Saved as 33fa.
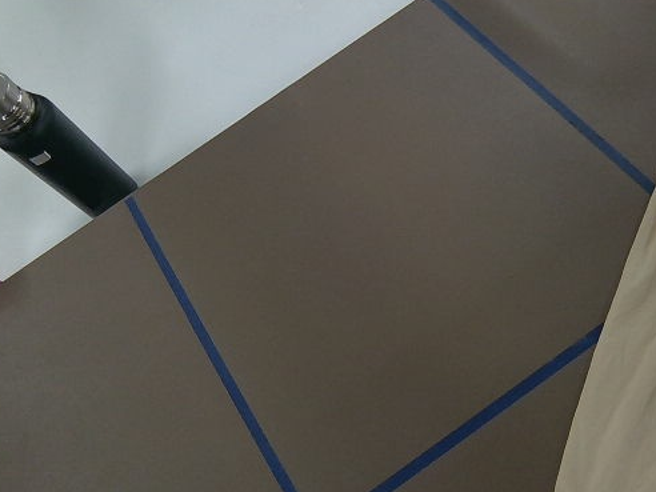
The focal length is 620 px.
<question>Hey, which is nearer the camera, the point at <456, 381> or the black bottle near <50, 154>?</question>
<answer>point at <456, 381></answer>
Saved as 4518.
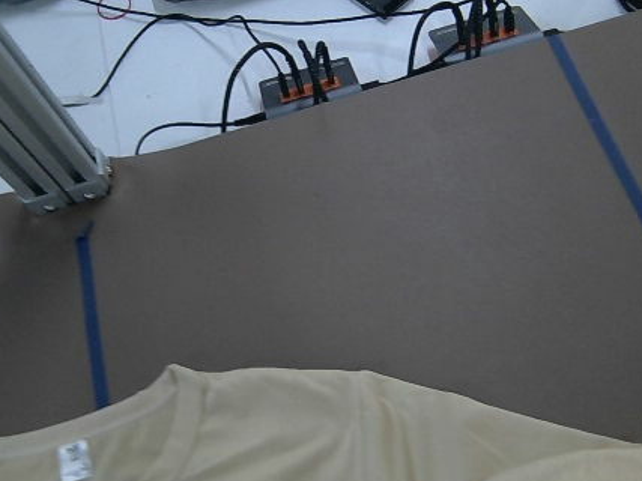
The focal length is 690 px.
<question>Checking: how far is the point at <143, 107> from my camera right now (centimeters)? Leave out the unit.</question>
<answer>71.6</answer>
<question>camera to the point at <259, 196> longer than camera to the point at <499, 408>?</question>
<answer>yes</answer>
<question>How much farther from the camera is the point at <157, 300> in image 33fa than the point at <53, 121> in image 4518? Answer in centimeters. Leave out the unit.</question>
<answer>15.6</answer>
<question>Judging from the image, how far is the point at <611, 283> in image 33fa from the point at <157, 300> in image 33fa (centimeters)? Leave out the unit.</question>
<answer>41.9</answer>
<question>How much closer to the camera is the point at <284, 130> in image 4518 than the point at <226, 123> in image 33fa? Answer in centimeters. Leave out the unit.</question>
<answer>26.9</answer>
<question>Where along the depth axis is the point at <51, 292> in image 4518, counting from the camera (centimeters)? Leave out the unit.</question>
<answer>51.9</answer>
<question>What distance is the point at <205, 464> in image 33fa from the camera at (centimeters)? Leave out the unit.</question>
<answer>53.4</answer>
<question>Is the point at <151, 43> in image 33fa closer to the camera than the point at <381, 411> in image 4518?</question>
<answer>no</answer>
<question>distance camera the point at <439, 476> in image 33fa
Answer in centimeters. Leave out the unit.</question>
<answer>48.3</answer>
